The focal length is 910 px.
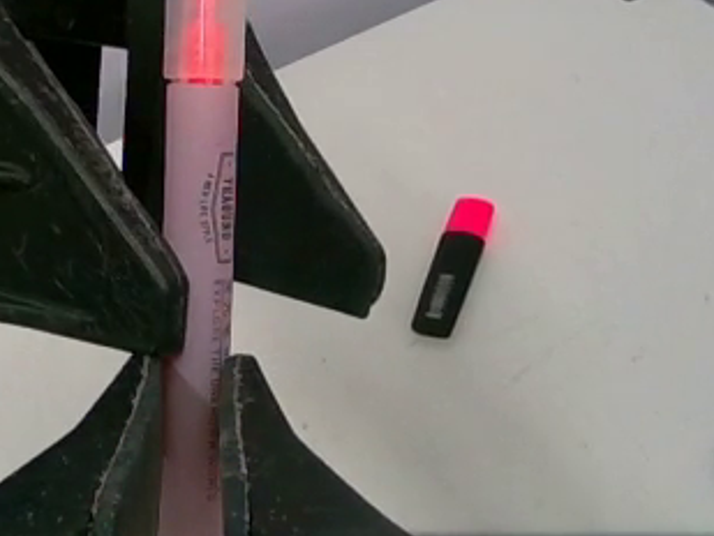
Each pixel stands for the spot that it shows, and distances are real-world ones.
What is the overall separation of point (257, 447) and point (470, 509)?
1.237 feet

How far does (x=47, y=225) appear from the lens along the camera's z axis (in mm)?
139

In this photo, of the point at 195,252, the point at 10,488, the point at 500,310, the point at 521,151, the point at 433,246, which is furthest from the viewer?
the point at 521,151

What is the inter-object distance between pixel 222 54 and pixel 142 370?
48 mm

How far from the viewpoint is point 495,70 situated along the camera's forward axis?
715 mm

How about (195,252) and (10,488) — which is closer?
(10,488)

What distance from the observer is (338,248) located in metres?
0.189

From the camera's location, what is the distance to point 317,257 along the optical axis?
191 millimetres

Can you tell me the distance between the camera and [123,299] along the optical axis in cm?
13.5

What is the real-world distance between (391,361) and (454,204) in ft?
0.444

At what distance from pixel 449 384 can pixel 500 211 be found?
0.142 metres

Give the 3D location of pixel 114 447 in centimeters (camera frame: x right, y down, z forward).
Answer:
(-2.7, 2.0, 9.9)

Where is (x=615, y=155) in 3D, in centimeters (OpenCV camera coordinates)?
(16.9, -7.4, 62.6)

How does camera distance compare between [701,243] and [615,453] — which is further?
[701,243]

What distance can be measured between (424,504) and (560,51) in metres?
0.399

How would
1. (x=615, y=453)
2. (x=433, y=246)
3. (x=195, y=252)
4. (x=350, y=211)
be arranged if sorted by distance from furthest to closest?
(x=433, y=246), (x=615, y=453), (x=350, y=211), (x=195, y=252)

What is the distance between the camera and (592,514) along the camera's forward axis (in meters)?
0.450

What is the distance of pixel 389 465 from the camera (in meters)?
0.483

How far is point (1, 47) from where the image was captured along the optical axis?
139mm

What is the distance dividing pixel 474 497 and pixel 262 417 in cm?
37.1

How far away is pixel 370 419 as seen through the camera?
50.5 cm

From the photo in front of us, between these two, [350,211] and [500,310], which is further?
[500,310]

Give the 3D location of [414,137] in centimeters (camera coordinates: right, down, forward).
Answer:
(4.0, -9.5, 67.3)
